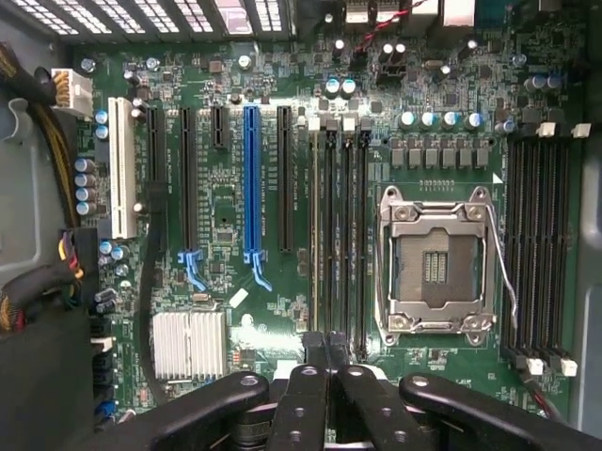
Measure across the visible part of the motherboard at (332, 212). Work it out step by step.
Actual span ≈ 31.8 cm
Opposite edges: (81, 212), (578, 212)
Apparent span = 578 - 81 = 497 px
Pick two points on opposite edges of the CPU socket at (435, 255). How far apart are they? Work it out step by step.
Actual span ≈ 8.4 cm
Opposite edges: (435, 202), (435, 333)
Apparent span = 333 - 202 = 131 px
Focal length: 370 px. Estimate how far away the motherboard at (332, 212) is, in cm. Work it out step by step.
Distance = focal length · actual span / apparent span = 370 · 31.8 / 497 = 23.7 cm
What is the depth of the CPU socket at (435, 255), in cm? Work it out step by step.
Distance = focal length · actual span / apparent span = 370 · 8.4 / 131 = 23.7 cm
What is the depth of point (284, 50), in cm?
23.4
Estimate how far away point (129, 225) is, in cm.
23.1
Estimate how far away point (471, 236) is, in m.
0.234
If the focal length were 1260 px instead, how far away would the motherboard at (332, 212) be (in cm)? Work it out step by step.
Distance = focal length · actual span / apparent span = 1260 · 31.8 / 497 = 80.6 cm
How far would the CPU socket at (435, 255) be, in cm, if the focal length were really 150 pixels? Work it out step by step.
Distance = focal length · actual span / apparent span = 150 · 8.4 / 131 = 9.6 cm
